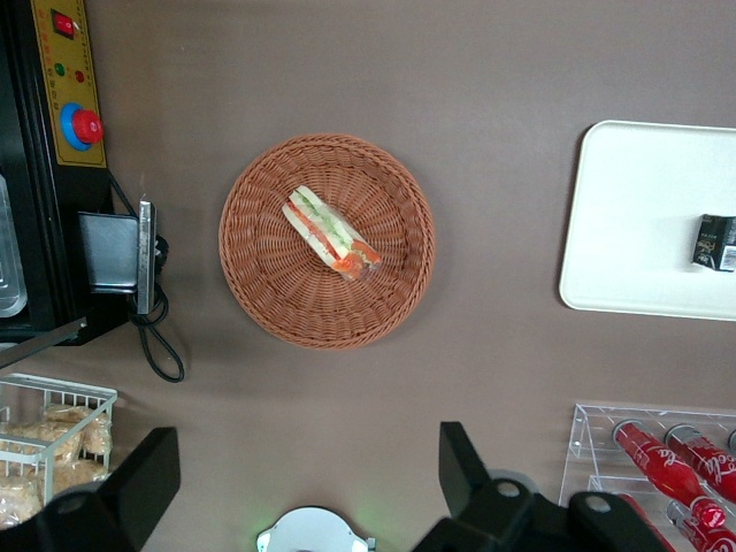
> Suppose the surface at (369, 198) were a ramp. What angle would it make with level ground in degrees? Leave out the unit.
3
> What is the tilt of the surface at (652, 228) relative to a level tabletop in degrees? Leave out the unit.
0
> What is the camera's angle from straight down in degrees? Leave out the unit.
12
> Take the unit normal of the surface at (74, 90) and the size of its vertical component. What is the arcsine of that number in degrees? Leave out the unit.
4
